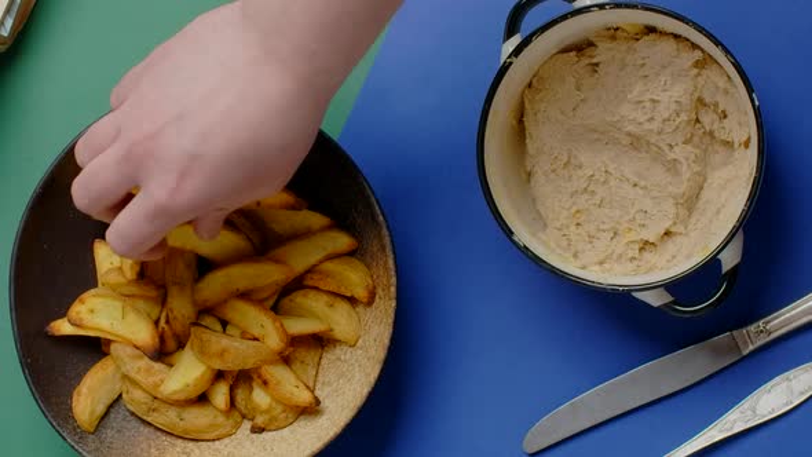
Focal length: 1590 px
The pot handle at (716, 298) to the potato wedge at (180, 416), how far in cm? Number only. 32.2
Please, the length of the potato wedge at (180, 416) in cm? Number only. 7.2
